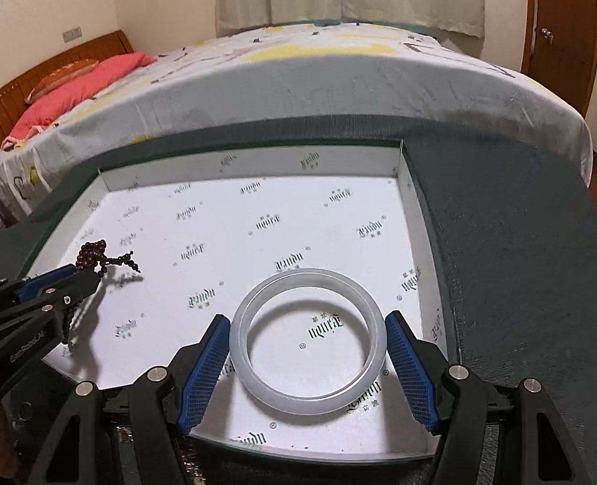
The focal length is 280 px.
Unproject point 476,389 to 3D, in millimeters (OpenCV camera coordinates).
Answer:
(52, 43, 60)

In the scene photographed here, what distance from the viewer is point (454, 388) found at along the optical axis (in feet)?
0.209

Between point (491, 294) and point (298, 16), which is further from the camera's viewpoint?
point (298, 16)

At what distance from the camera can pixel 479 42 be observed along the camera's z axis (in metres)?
1.105

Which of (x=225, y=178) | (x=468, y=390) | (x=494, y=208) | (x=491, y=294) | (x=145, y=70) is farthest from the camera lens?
(x=145, y=70)

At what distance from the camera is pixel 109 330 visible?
0.483 feet

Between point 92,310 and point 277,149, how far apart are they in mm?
196

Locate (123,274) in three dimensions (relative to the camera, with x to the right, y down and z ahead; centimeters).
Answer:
(-13.5, 2.4, 17.9)

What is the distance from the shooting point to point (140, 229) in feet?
0.699

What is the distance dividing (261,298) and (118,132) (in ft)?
1.699

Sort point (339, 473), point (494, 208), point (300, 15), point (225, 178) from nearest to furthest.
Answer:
1. point (339, 473)
2. point (494, 208)
3. point (225, 178)
4. point (300, 15)

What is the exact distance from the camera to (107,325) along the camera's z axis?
150 millimetres

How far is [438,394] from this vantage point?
0.206 feet

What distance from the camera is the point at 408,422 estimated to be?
0.098 m

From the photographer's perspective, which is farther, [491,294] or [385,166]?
[385,166]

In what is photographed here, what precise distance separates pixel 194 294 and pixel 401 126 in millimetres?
305

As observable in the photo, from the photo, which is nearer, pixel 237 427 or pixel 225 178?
pixel 237 427

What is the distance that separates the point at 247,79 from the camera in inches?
13.87

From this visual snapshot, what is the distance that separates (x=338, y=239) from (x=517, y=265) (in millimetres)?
134

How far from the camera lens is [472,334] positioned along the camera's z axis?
124 mm

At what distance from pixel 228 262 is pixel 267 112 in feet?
0.924

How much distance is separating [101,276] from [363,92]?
36.8cm

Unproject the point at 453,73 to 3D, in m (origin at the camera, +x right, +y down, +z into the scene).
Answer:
(0.213, -0.238, 0.284)
